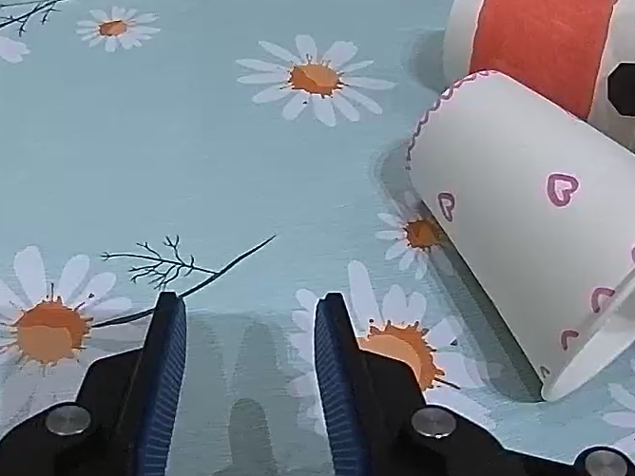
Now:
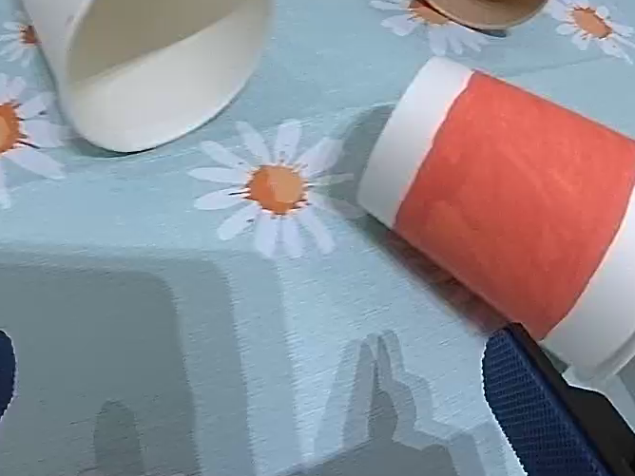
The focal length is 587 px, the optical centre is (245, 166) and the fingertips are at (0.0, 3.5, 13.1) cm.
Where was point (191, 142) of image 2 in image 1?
[600, 385]
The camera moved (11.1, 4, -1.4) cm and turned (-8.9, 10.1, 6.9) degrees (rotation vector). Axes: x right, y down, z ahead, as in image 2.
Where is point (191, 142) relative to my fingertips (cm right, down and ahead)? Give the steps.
Match in image 1: (600, 385)
Lens distortion: too large to triangulate
Depth by eye ~ 19.9 cm
Right of the camera = (x - centre x) * depth / focal length = (191 - 245) * 19.9 / 587 = -1.8 cm
Down from the camera = (y - centre y) * depth / focal length = (142 - 166) * 19.9 / 587 = -0.8 cm
Offset = (right, down, depth) - fingertips = (-1.8, -0.8, 19.9) - (0.0, 3.5, 13.1) = (-1.8, -4.3, 6.8) cm
If I closed now, would that point be between the fingertips? no
